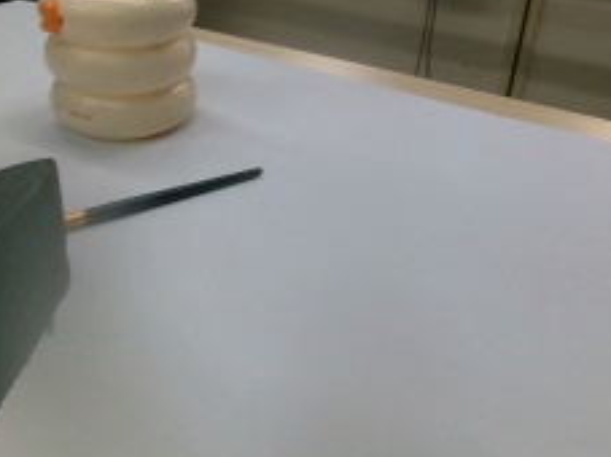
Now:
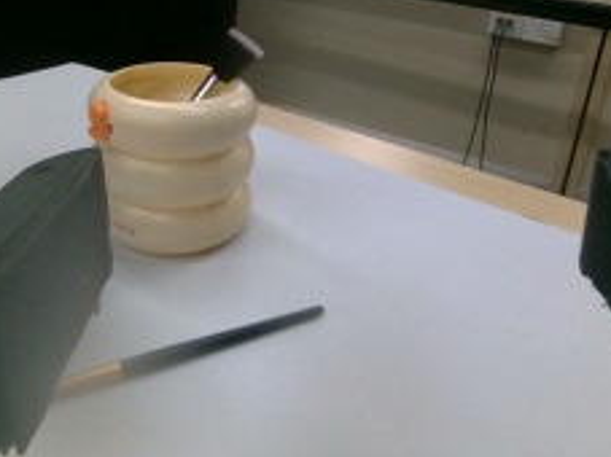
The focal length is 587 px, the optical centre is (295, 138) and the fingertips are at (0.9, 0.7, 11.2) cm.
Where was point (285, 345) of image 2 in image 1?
[229, 199]
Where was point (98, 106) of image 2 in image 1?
[47, 2]
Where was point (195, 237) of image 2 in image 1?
[144, 122]
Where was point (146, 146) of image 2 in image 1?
[95, 36]
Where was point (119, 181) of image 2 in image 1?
[72, 73]
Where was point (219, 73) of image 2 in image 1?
out of view
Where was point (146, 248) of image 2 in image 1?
[100, 134]
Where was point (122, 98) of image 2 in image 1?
out of view
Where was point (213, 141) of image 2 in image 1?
[156, 31]
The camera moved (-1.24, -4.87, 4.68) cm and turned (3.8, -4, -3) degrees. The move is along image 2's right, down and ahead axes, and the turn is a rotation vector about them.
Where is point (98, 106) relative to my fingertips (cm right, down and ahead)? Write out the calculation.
Same point in image 1: (47, 2)
Lens distortion: small
With the camera's turn undone = (47, 2) rotated by (-3.8, 4, 3) degrees = (103, 34)
Disparity in y = 34 - 106 = -72 px
Pixels from centre = 34 - 138 = -104 px
Depth = (focal length * move down - pixels from centre * move ahead) / disparity = (587 * (-4.87) - (-104) * 4.68) / (-72) = (-2858.69 - (-486.72)) / (-72) = -2371.97 / (-72) = 32.9 cm
Right of the camera = (x - centre x) * depth / focal length = (98 - 295) * 32.9 / 587 = -11.0 cm
Down from the camera = (y - centre y) * depth / focal length = (106 - 138) * 32.9 / 587 = -1.8 cm
Offset = (right, down, depth) - fingertips = (-11.0, -1.8, 32.9) - (0.9, 0.7, 11.2) = (-11.9, -2.5, 21.7) cm
Between the fingers? no
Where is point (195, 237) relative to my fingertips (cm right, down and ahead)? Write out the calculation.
Same point in image 1: (144, 122)
Lens distortion: small
With the camera's turn undone = (144, 122) rotated by (-3.8, 4, 3) degrees = (187, 154)
Disparity in y = 154 - 237 = -83 px
Pixels from centre = 154 - 138 = 16 px
Depth = (focal length * move down - pixels from centre * move ahead) / disparity = (587 * (-4.87) - 16 * 4.68) / (-83) = (-2858.69 - 74.88) / (-83) = -2933.57 / (-83) = 35.3 cm
Right of the camera = (x - centre x) * depth / focal length = (195 - 295) * 35.3 / 587 = -6.0 cm
Down from the camera = (y - centre y) * depth / focal length = (237 - 138) * 35.3 / 587 = 6.0 cm
Offset = (right, down, depth) - fingertips = (-6.0, 6.0, 35.3) - (0.9, 0.7, 11.2) = (-6.9, 5.3, 24.1) cm
Between the fingers? no
